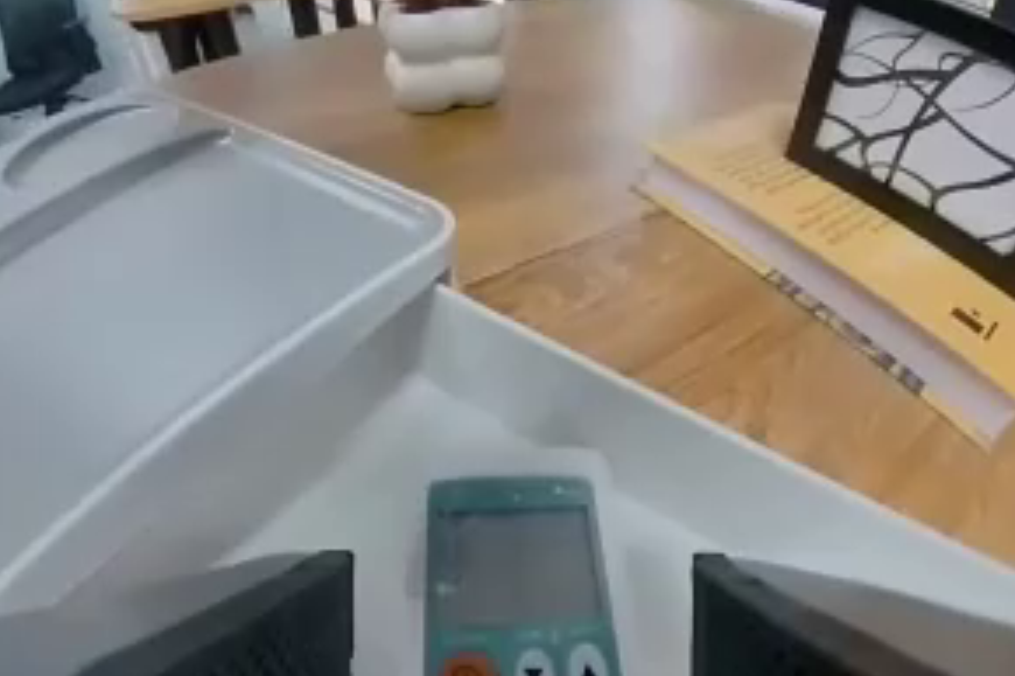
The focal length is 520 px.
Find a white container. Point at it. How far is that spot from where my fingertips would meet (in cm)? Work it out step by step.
Where the fingertips would meet: at (490, 546), depth: about 10.7 cm
White container: at (439, 61), depth: about 37.4 cm
Ahead = object depth - fingertip depth = 37.4 - 10.7 = 26.7 cm
Right of the fingertips: about -5.6 cm
Down from the fingertips: about -23.2 cm
Distance = sqrt(ahead^2 + right^2 + down^2) = sqrt(26.7^2 + (-5.6)^2 + (-23.2)^2) = 35.8 cm
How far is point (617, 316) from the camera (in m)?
0.238
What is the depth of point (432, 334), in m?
0.160
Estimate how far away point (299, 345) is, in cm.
11.0
